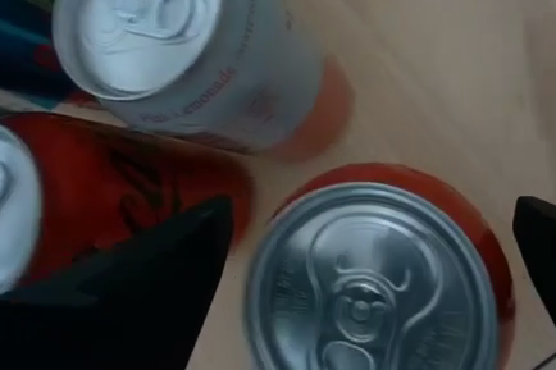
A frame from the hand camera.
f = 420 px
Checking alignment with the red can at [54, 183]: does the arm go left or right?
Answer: left
